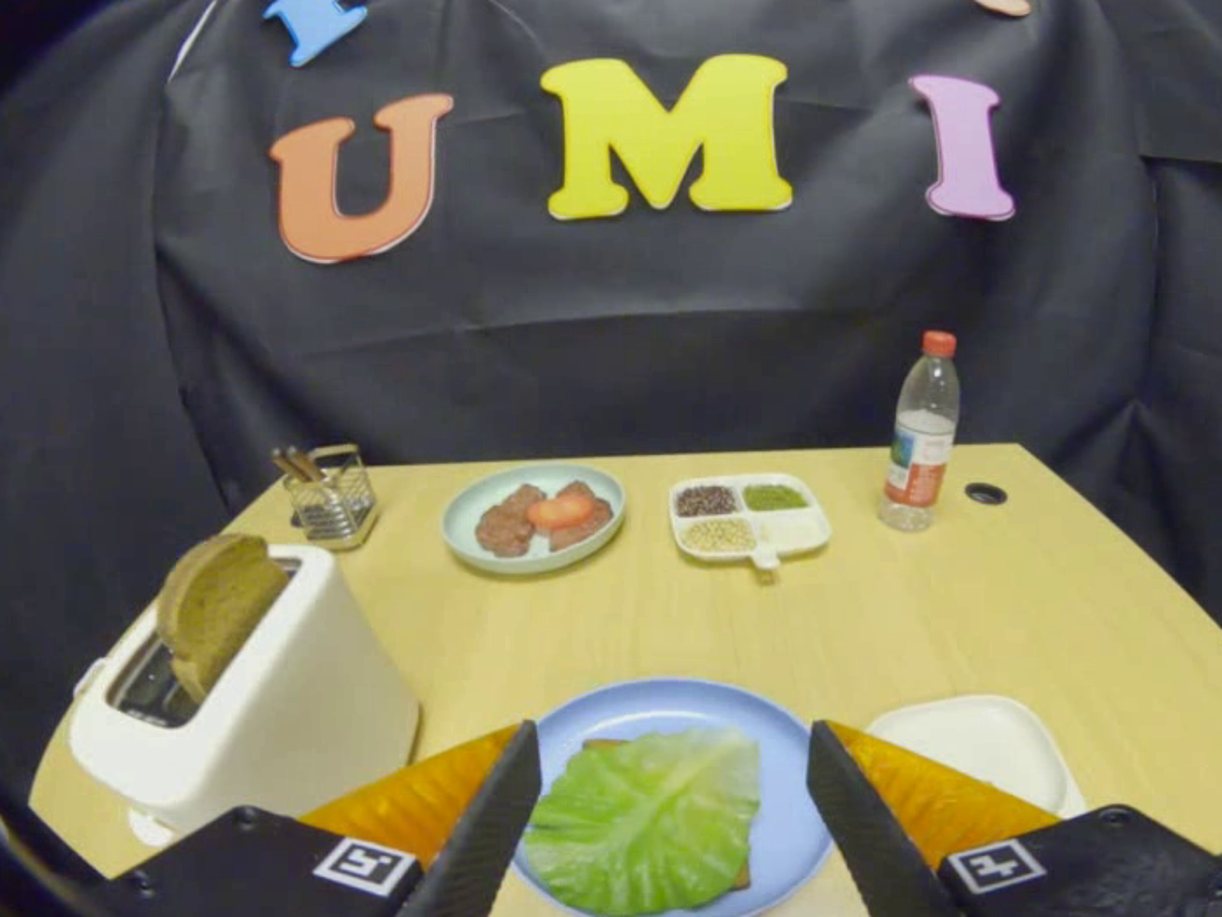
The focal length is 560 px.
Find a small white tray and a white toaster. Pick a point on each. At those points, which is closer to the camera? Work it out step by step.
Small white tray: pixel (790, 532), depth: about 56.7 cm
White toaster: pixel (295, 733), depth: about 19.5 cm
Compare the depths: 19.5 < 56.7
Closer to the camera: white toaster
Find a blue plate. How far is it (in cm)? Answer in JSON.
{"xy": [619, 712], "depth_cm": 35.1}
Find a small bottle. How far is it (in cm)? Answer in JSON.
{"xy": [930, 389], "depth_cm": 50.4}
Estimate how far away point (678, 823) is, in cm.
25.2
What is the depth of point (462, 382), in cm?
79.9
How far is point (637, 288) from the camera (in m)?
0.77
